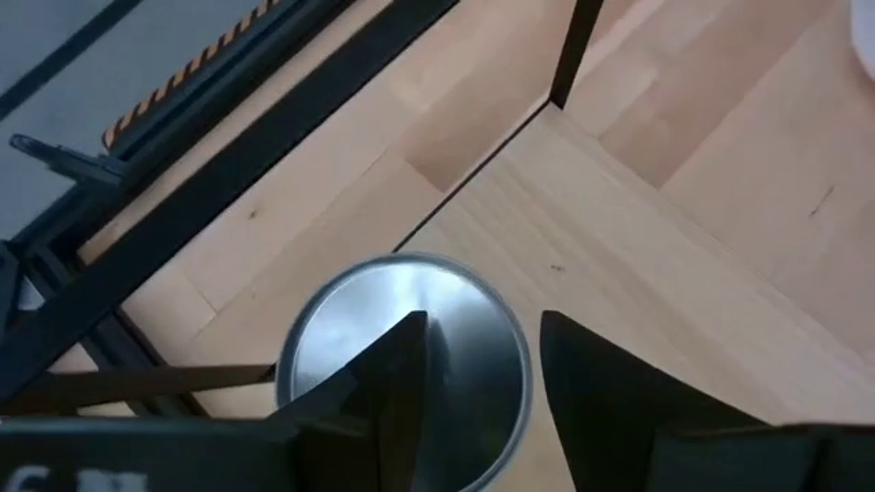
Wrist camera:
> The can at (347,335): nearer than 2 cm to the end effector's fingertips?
nope
